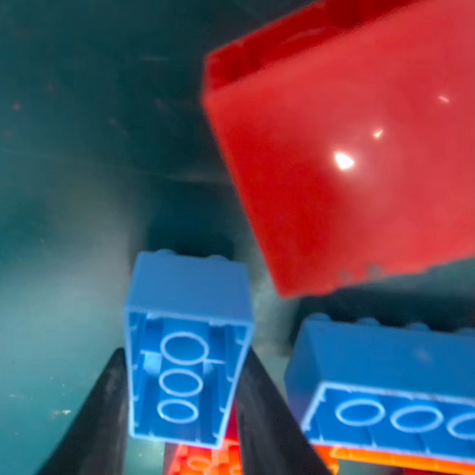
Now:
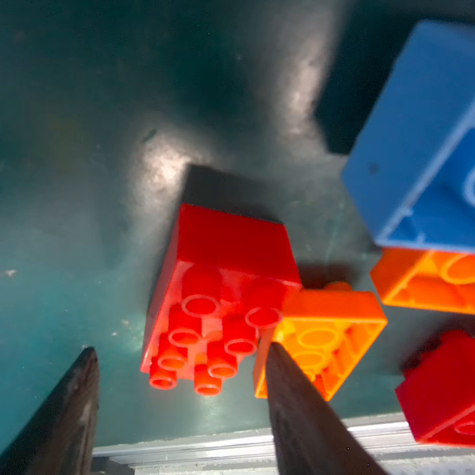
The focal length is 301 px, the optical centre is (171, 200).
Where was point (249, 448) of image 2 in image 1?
out of view
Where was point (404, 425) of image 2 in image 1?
out of view
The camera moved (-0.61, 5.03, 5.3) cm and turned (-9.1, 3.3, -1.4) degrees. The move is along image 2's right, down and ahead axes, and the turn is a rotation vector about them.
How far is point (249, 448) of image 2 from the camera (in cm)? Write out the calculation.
In image 1: out of view, so can't triangulate
Depth ≈ 22.8 cm
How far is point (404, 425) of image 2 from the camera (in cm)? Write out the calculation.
In image 1: out of view, so can't triangulate
Depth ≈ 17.8 cm
